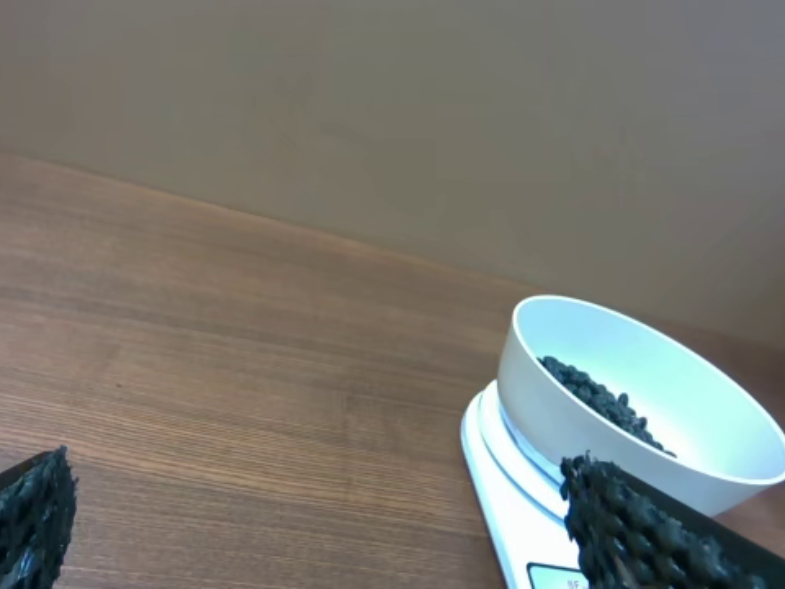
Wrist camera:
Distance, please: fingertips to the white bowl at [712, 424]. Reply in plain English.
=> Measured from the fingertips, the white bowl is 0.366 m away.
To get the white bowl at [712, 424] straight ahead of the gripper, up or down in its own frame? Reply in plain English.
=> To aim directly at the white bowl at [712, 424], the end effector must shift, in its own frame, down.
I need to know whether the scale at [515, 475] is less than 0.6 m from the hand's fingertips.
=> Yes.
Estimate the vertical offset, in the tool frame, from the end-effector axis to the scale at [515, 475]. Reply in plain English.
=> For the arm to point straight at the scale at [515, 475], its up/down shift in the tool frame is 0.164 m down.
